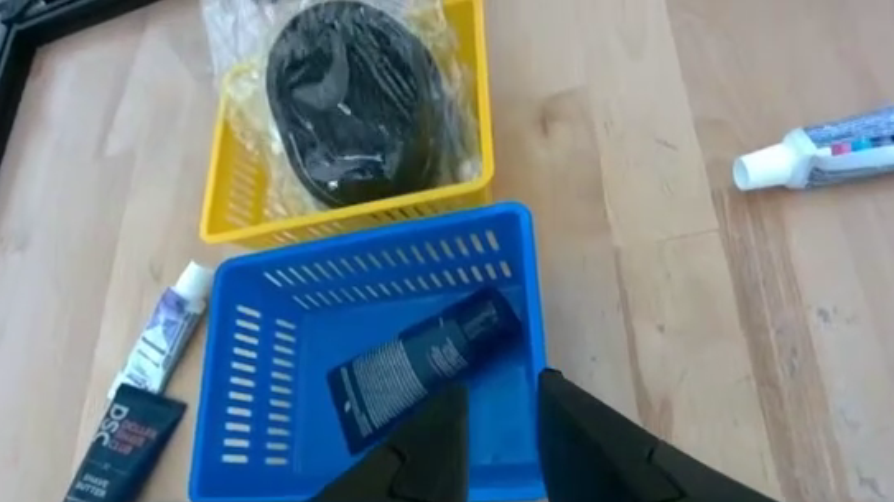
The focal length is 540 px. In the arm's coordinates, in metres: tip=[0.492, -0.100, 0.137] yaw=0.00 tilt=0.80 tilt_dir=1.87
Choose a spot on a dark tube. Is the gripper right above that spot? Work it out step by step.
Dark tube: pixel (417, 362)
Going straight down, the gripper lands at: (564, 463)
Error right in the image ≈ -0.060 m
Error up in the image ≈ 0.044 m
Image right, in the arm's axes = (cos(yaw), sin(yaw)) = (cos(0.00), sin(0.00)) = (1.000, 0.000)
Image up, in the arm's axes = (-sin(yaw), cos(yaw)) = (0.000, 1.000)
Move = error right × image right + error up × image up = -0.060 × (1.000, 0.000) + 0.044 × (0.000, 1.000) = (-0.060, 0.044) m
Goal = tip + move = (0.492, -0.100) + (-0.060, 0.044) = (0.432, -0.056) m
Length of the move = √((-0.060)² + 0.044²) = 0.074 m
Lined up (within 0.02 m)? 0.074 ≥ 0.02, so no
